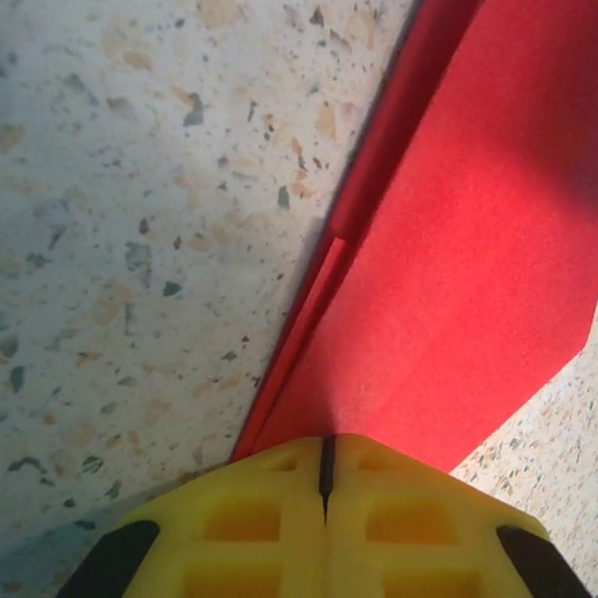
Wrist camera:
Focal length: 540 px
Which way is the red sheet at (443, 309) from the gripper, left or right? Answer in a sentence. To reach the red sheet at (443, 309), the hand has to go right.
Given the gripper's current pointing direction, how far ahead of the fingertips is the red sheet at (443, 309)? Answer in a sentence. The forward distance from the fingertips along the gripper's axis to the red sheet at (443, 309) is 2.1 centimetres.
